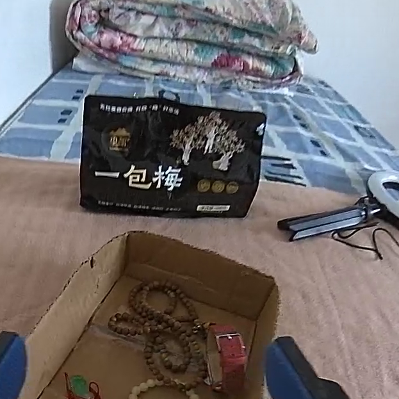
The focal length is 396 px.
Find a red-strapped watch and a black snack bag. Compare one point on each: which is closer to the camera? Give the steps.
Red-strapped watch: at (227, 357), depth ≈ 28.9 cm
Black snack bag: at (173, 162), depth ≈ 49.5 cm
Compare the depths: 28.9 < 49.5
Closer: red-strapped watch
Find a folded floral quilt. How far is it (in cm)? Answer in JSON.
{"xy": [185, 24], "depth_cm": 100.9}
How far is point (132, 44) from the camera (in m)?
1.030
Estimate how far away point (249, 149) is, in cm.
49.5
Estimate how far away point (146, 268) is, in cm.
41.6
